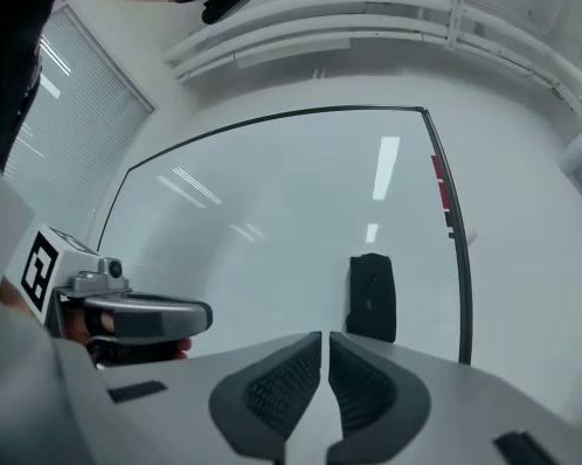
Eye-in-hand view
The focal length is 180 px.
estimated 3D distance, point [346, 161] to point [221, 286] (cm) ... 33
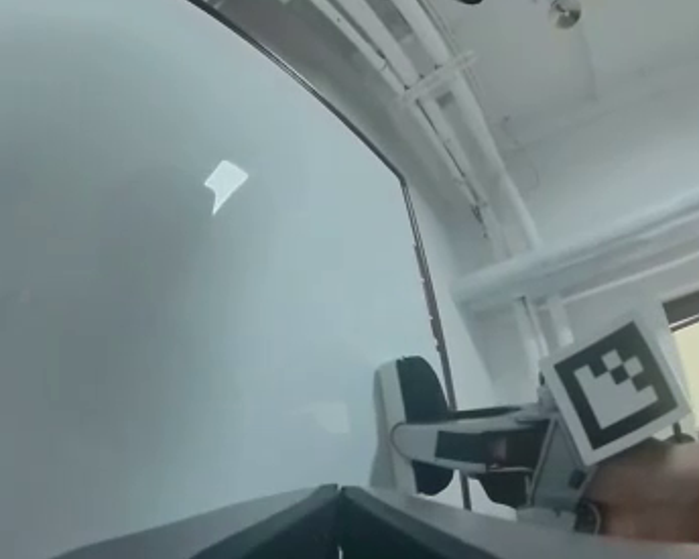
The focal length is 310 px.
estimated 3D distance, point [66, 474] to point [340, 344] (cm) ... 20
